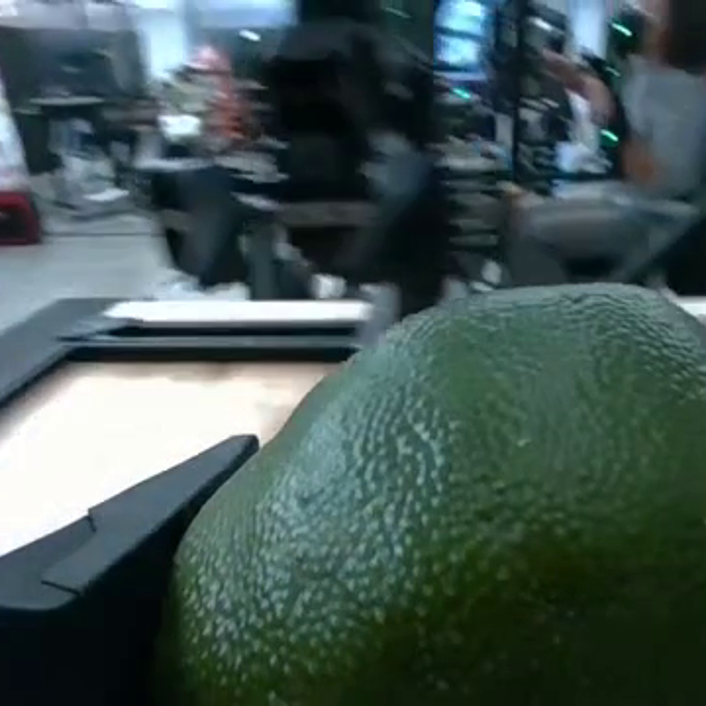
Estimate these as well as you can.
Q1. What is the distance that the fingertips are from the pebbly green avocado, in mm?
A1. around 52 mm

